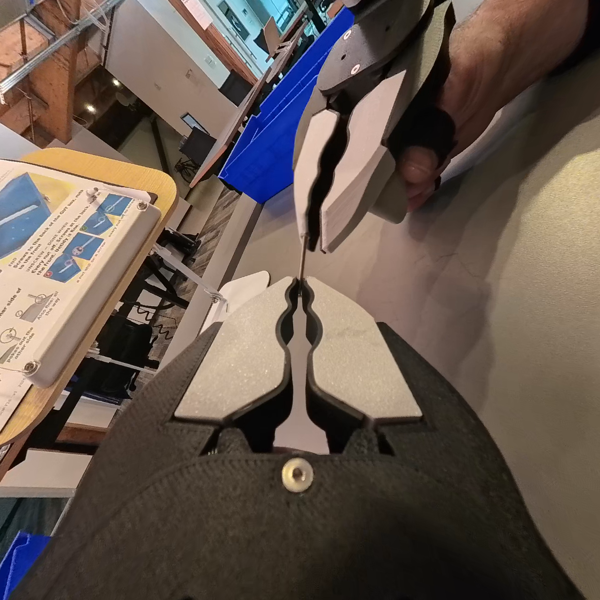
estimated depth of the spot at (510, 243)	16.4 centimeters.
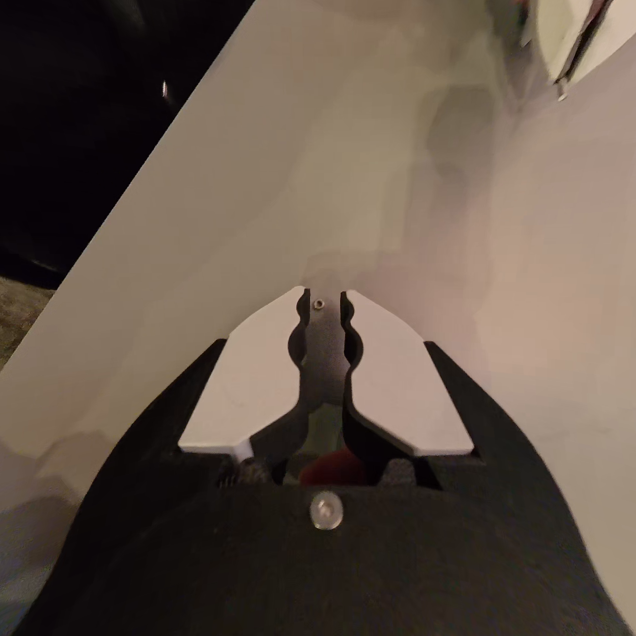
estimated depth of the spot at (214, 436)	6.7 centimeters.
